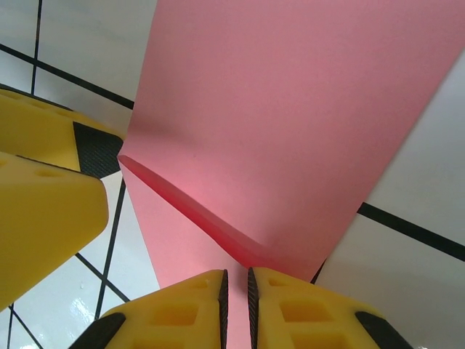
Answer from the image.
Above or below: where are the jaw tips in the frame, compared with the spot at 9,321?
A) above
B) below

A

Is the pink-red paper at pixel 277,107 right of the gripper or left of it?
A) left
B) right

B

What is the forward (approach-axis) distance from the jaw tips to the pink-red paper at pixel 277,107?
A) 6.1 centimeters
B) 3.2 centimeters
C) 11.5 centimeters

B

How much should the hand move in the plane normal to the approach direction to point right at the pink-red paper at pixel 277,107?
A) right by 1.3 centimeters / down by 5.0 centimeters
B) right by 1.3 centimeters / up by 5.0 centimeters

B

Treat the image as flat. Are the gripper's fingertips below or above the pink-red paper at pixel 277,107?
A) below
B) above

A

